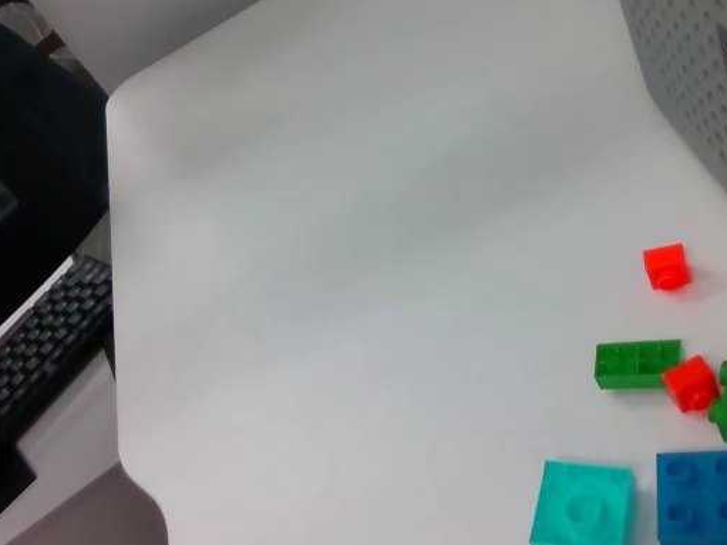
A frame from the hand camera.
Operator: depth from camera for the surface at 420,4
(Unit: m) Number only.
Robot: 0.595
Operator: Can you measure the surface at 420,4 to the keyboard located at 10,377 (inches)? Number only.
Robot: 20.8
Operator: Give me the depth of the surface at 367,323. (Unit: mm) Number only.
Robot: 422
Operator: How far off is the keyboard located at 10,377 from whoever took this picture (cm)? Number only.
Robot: 83.7
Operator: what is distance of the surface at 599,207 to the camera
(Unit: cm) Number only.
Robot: 40.0
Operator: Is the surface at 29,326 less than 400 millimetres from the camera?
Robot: no
